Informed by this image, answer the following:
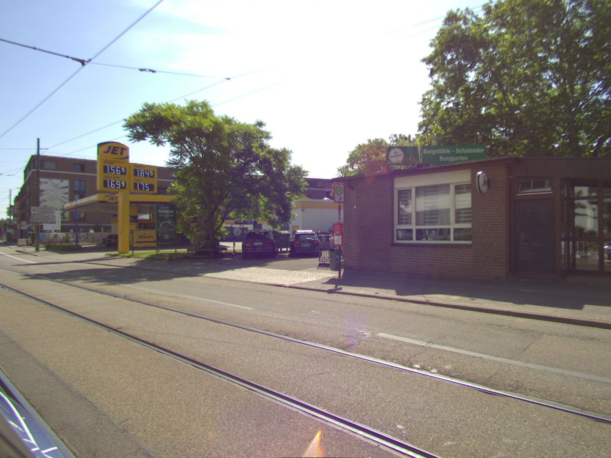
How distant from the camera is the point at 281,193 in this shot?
23.5m

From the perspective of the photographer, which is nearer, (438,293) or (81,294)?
(438,293)

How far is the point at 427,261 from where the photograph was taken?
12096mm

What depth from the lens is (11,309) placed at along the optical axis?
802cm

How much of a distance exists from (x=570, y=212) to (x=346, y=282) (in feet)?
22.1

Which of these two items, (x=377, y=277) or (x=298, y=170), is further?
(x=298, y=170)

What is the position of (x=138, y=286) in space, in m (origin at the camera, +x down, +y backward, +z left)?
(1.71, -11.95, 5.12)

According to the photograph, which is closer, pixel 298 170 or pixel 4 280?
pixel 4 280

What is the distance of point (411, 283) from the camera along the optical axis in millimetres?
10939

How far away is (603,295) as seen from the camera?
816 cm

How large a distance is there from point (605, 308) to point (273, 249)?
15823 mm

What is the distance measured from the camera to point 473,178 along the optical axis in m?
11.1

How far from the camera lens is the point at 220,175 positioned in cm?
2268

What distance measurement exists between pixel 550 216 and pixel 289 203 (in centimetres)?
1761

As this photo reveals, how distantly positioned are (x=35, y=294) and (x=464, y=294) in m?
11.0

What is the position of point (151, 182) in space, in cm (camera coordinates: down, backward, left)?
(-352, -2984, 1180)

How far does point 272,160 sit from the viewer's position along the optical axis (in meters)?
21.9

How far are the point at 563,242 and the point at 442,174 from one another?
3.86 metres

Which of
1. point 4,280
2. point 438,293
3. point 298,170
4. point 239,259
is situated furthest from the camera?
point 298,170

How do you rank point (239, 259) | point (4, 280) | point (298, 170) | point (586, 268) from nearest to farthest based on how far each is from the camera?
1. point (586, 268)
2. point (4, 280)
3. point (239, 259)
4. point (298, 170)

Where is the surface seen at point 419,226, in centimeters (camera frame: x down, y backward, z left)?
(-8, -1276, -387)

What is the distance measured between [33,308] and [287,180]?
1675 centimetres

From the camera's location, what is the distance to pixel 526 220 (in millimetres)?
10459
